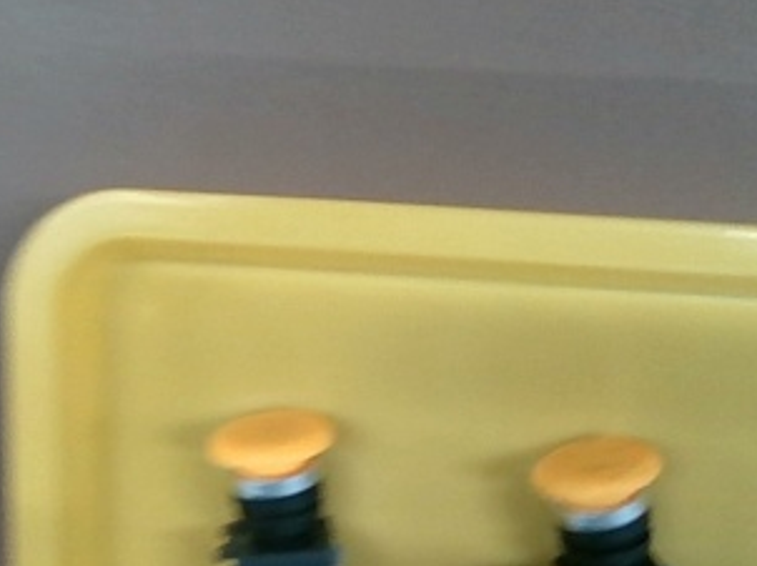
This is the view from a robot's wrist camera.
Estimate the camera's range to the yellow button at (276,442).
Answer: Looks like 299 mm.
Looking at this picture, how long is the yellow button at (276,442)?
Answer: Roughly 39 mm at its longest.
